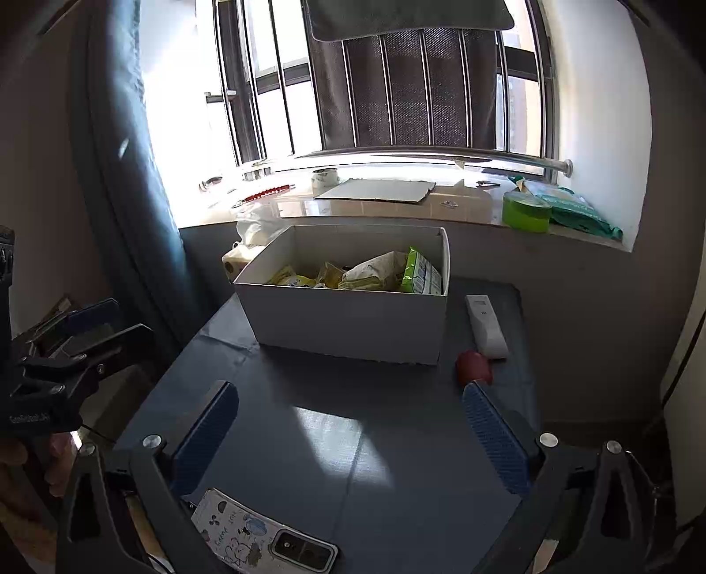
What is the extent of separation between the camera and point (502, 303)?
1.451 feet

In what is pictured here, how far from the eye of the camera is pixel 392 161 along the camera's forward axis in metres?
0.854

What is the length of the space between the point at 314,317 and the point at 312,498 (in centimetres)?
22.3

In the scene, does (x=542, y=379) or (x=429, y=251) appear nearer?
(x=429, y=251)

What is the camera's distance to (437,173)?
2.568 feet

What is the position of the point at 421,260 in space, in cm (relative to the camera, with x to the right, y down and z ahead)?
(11.3, -6.9, 40.4)

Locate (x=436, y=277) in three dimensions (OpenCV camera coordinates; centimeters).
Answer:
(13.6, -4.2, 40.3)

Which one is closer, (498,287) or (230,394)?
(230,394)

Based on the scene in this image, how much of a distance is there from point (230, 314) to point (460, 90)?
90.0cm

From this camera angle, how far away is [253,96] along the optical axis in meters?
0.777

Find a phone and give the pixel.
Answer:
(265, 538)

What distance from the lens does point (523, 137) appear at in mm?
635

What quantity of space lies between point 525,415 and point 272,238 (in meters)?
0.541

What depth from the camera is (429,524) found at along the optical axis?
19.4 cm

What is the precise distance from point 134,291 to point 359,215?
69.3cm

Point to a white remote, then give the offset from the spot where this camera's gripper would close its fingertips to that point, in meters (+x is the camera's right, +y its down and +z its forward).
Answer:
(486, 326), offset (0.204, -0.005, 0.238)

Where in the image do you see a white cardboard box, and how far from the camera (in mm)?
(348, 326), 346 mm

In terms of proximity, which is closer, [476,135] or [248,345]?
[248,345]

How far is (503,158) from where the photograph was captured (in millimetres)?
675

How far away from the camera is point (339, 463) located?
0.867ft
